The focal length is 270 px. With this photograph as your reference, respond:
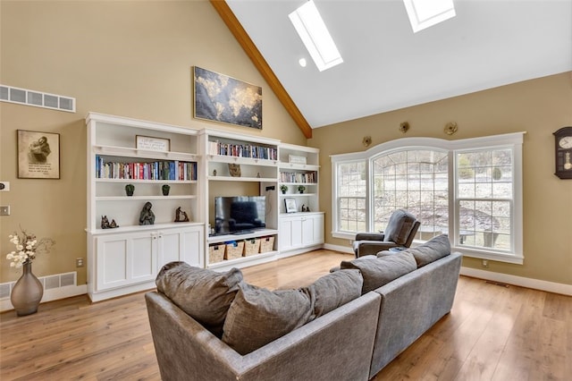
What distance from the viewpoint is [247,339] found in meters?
1.20

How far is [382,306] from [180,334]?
1222 mm

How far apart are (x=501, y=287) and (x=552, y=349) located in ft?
5.24

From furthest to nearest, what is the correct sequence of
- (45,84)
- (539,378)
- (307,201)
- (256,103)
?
(307,201), (256,103), (45,84), (539,378)

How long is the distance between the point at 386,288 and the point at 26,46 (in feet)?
15.0

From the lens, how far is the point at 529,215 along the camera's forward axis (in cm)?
370

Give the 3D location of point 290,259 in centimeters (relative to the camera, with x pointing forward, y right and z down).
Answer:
(519, 9, 133)

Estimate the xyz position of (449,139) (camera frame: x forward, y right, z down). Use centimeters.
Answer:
(439, 265, -82)

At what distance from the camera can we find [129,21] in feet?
12.7

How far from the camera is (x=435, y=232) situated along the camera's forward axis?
15.2 ft

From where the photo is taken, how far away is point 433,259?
2.48 m

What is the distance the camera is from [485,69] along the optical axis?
3.80m

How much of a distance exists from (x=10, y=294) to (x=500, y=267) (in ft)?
20.6

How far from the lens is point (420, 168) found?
15.8ft

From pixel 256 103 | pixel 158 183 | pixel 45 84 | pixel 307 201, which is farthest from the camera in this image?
pixel 307 201

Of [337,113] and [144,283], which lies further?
[337,113]

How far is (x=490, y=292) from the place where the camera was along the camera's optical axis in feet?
11.4

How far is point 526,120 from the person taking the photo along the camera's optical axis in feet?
12.1

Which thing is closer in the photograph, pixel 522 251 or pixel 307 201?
pixel 522 251

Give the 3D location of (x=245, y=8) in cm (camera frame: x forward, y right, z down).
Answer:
(464, -70, -312)

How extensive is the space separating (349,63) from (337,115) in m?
1.30

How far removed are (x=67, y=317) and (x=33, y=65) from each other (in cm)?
291

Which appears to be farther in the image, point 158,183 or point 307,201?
point 307,201
